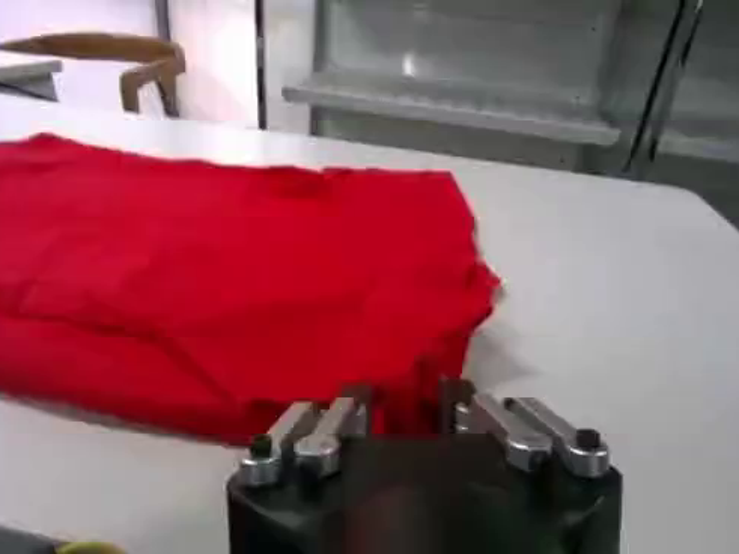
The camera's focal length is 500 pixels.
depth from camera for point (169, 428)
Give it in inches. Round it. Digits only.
9
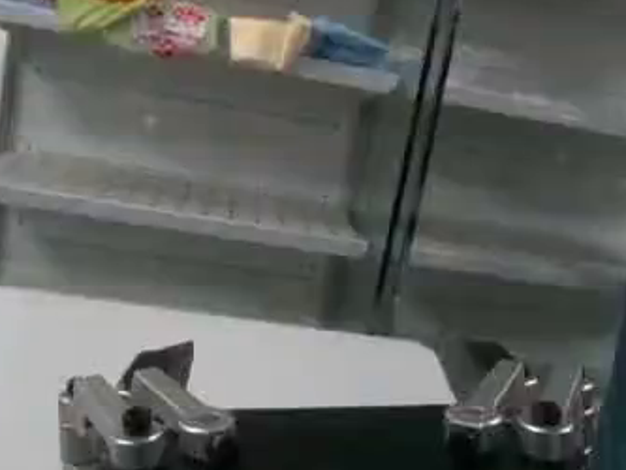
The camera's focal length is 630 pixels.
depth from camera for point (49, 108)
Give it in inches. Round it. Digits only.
63
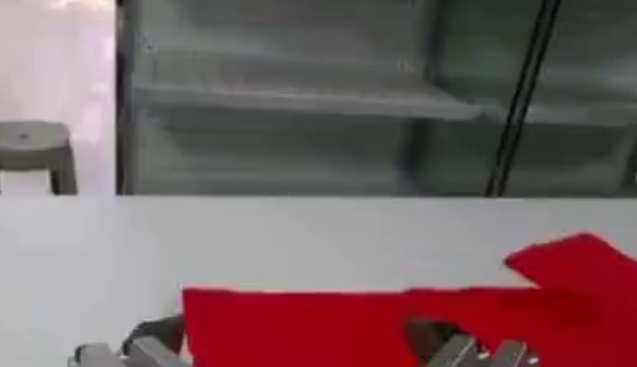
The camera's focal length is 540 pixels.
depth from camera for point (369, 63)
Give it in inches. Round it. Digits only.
67
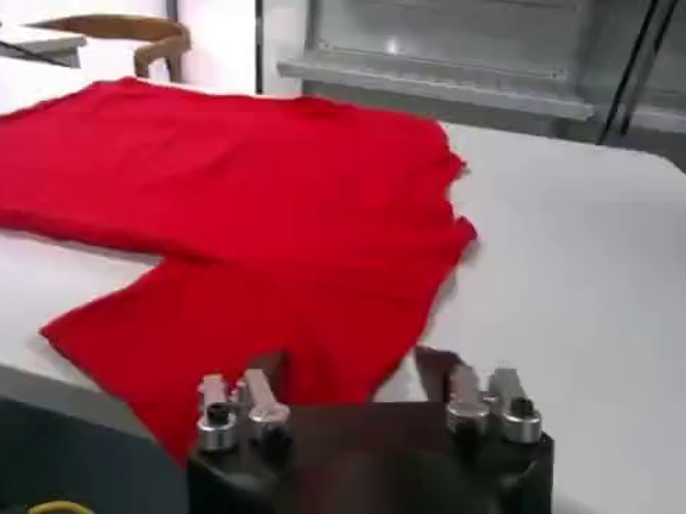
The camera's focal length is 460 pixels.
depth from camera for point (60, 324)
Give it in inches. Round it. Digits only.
9
